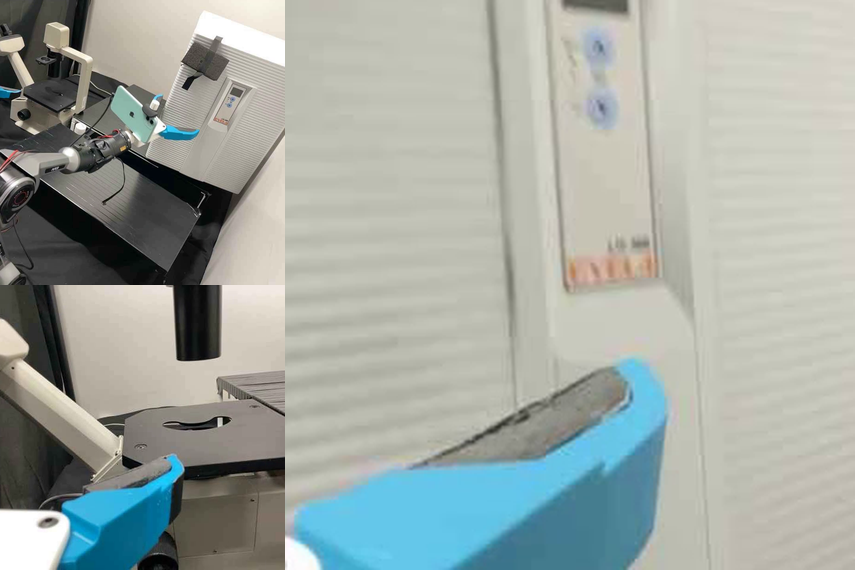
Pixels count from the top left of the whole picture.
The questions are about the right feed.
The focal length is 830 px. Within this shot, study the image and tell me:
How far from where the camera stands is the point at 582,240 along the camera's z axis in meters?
0.161

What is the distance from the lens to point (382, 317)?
140 mm

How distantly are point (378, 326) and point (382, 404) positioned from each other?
1.3 centimetres

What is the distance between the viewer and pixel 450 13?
0.144m

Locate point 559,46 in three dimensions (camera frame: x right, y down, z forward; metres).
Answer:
(-0.002, -0.045, 0.157)

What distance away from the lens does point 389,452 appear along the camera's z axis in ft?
0.464

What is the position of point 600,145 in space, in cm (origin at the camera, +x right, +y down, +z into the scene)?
(0.6, -2.7, 16.2)

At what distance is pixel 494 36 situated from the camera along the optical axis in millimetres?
149

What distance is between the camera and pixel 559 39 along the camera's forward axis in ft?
0.514

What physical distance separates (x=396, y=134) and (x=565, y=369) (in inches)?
2.12

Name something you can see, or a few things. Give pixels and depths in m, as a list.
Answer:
- door (295,223): 0.132 m

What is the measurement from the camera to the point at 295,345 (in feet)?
0.436

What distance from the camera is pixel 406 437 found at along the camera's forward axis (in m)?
0.143

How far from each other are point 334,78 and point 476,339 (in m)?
0.051

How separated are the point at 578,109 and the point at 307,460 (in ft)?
0.263
